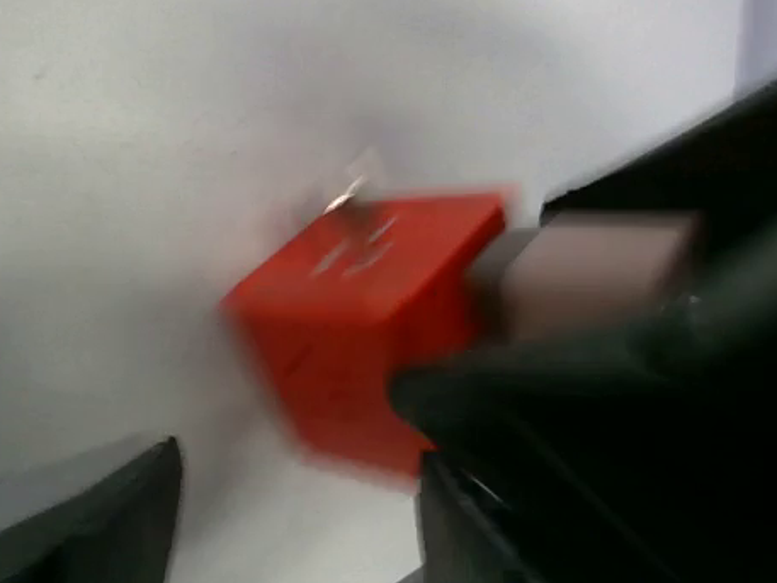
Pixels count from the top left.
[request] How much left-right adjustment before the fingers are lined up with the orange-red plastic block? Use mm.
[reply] 7 right
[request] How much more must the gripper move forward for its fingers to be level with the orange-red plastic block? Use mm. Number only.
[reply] 27
